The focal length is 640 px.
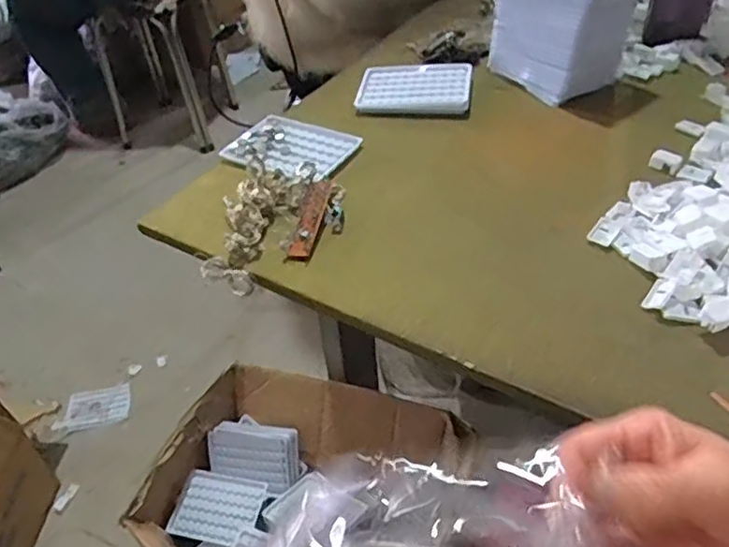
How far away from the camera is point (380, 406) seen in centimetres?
91.0

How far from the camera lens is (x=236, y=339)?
1.50 m

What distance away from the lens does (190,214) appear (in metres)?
0.61

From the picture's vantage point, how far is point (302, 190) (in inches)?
24.30

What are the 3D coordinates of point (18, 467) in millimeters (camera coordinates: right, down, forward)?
(-580, 325, 1069)

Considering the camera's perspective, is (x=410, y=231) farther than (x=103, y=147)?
No

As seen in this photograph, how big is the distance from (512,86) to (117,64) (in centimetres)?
157.6

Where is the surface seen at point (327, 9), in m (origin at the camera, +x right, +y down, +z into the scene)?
(-0.059, -0.414, 1.004)

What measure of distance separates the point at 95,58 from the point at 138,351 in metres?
1.00

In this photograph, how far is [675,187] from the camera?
575 mm

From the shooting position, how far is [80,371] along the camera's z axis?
143.0cm

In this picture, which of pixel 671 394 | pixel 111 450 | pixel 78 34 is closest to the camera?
pixel 671 394

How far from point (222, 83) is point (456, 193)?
177.8 centimetres

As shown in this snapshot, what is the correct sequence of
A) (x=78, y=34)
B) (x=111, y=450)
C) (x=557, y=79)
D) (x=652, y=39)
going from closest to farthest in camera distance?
1. (x=557, y=79)
2. (x=652, y=39)
3. (x=111, y=450)
4. (x=78, y=34)

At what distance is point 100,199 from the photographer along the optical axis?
2095 mm

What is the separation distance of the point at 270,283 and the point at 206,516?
1.703ft

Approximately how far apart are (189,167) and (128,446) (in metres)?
1.05

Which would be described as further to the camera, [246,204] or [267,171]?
[267,171]

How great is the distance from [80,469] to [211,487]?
43.8cm

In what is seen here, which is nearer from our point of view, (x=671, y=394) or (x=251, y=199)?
(x=671, y=394)

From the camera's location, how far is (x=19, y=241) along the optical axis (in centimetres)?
201.0

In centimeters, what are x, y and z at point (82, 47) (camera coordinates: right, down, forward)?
(-84.1, -67.4, 190.5)

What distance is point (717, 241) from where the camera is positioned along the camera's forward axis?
1.626 feet
